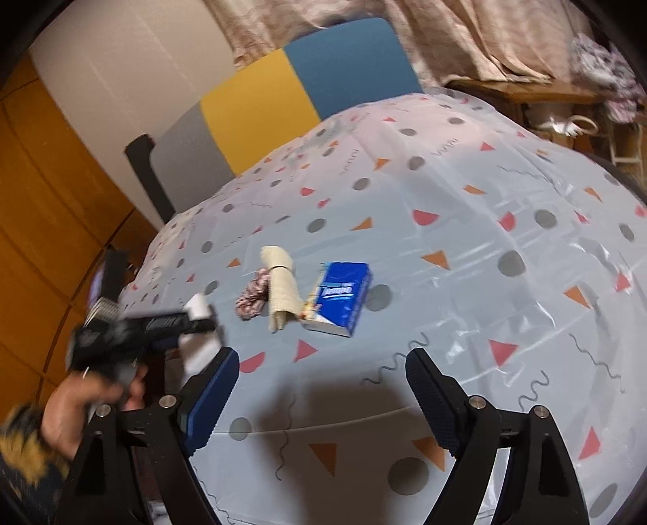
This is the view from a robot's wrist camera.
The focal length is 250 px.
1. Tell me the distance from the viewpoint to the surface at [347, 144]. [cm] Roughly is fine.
about 45 cm
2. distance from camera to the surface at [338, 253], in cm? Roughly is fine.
about 31 cm
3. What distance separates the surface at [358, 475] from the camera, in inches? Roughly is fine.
about 6 in
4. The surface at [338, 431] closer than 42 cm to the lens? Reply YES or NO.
YES
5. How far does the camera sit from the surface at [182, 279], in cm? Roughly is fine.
about 47 cm
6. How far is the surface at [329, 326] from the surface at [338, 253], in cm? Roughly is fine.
about 11 cm
